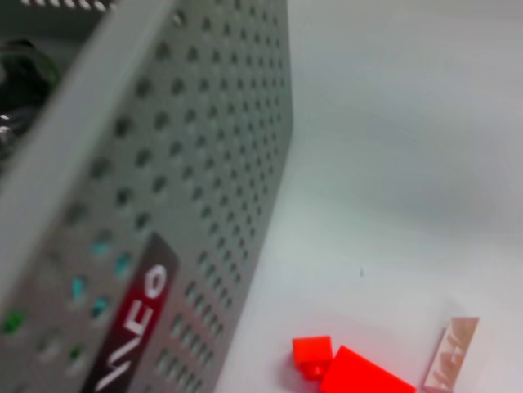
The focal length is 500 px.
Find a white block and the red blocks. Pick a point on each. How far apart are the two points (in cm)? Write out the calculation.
White block: at (451, 354), depth ≈ 20.5 cm
Red blocks: at (314, 354), depth ≈ 19.8 cm
Offset in the image plane ≈ 5.7 cm
Depth offset = 20.5 - 19.8 = 0.7 cm
Distance = √(offset in the image plane² + depth offset²) = √(5.7² + 0.7²) = 5.7 cm
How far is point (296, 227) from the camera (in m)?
0.242
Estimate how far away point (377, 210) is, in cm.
24.1
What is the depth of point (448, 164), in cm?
24.9
